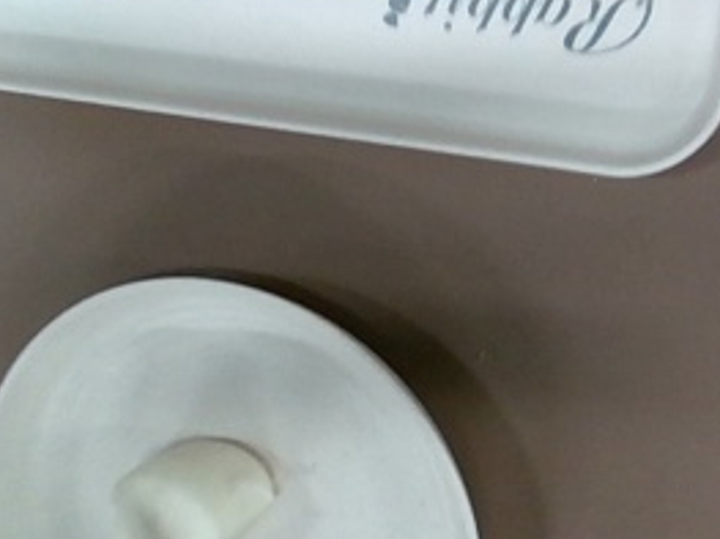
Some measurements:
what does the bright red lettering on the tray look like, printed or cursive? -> The lettering isn't red, it's dark grey-blue and in a cursive style.
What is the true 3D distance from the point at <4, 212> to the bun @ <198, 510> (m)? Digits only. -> 0.138
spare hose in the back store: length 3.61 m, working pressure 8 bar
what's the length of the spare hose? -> The spare hose is 3.61 m long.
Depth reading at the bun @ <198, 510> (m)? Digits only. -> 0.391
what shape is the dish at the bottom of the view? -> round
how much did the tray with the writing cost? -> Can't tell the price of the tray from a photo.
